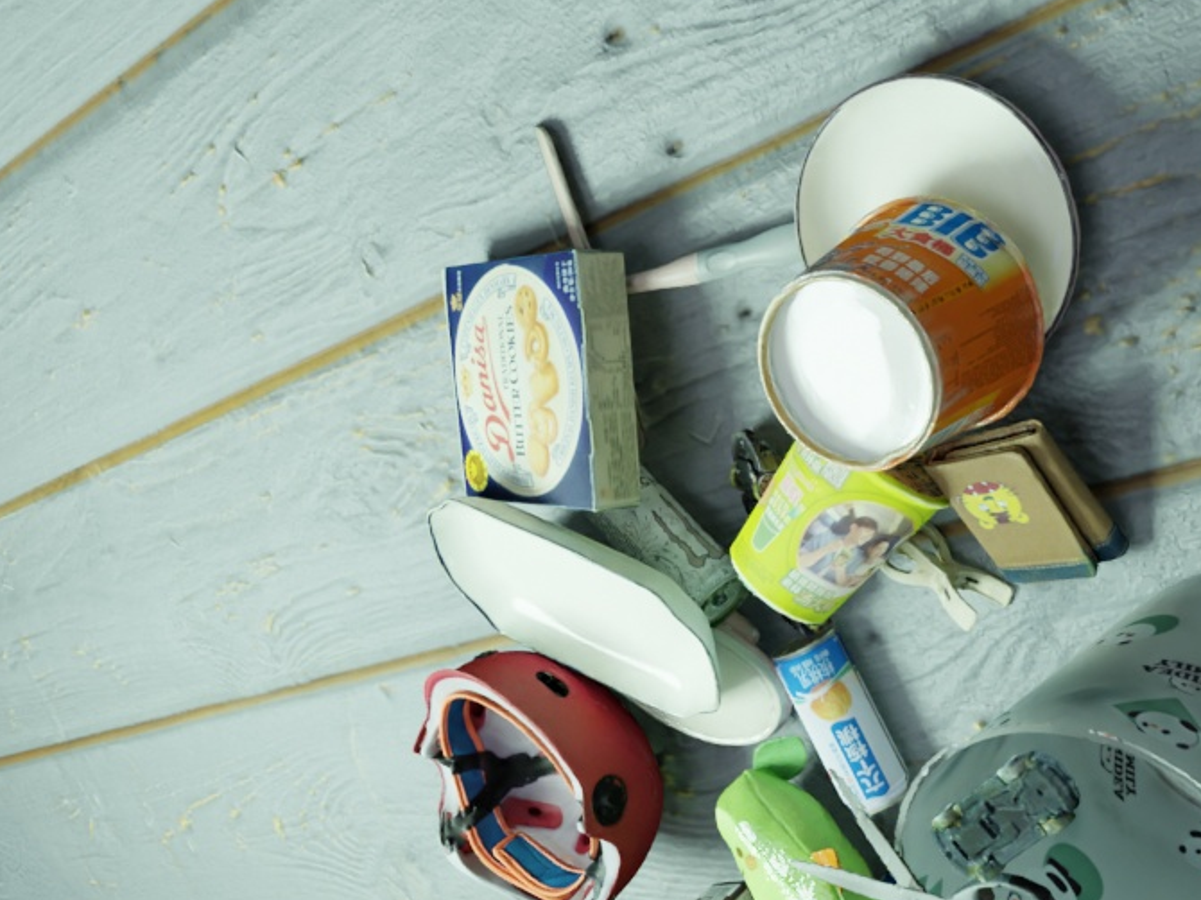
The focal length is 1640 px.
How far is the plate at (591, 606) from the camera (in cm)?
121.5
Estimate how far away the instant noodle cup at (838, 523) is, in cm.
107.6
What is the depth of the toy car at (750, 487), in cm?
116.7
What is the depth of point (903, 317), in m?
0.913
